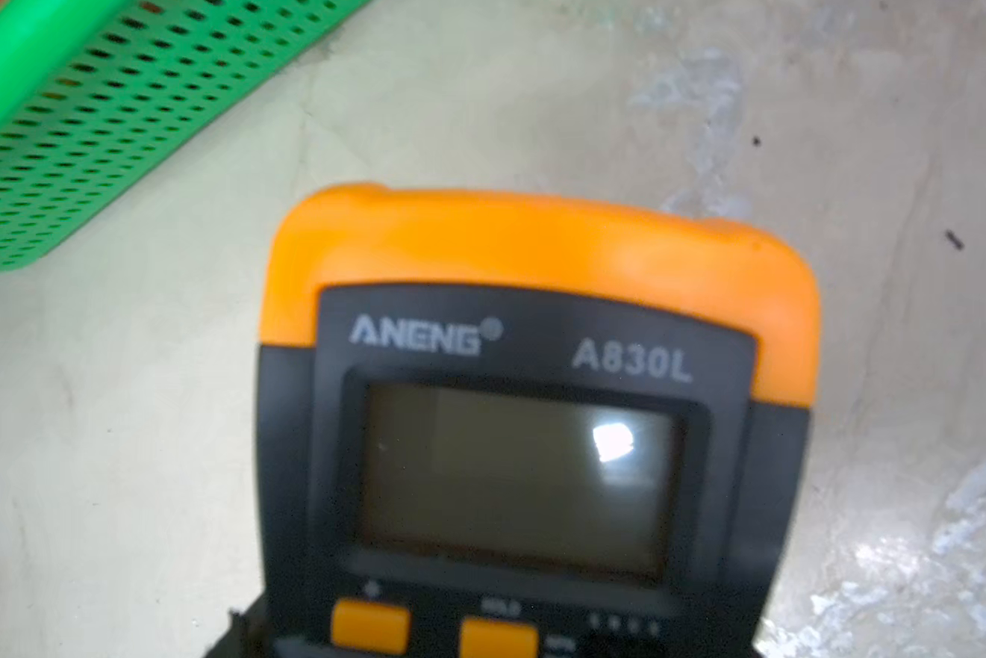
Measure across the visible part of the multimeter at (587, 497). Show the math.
Real span ≈ 7.2 cm
Edges: (259, 480), (791, 508)
Span in pixels = √((791 − 259)² + (508 − 480)²) = 533 px
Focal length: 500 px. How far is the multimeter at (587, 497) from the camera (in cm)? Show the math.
Distance from the camera = focal length × real span ÷ span in pixels = 500 × 7.2 ÷ 533 = 6.8 cm
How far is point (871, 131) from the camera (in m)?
0.141
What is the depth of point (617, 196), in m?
0.165
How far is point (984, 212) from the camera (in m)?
0.134
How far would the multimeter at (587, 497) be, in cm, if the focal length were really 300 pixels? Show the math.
Distance from the camera = focal length × real span ÷ span in pixels = 300 × 7.2 ÷ 533 = 4.1 cm
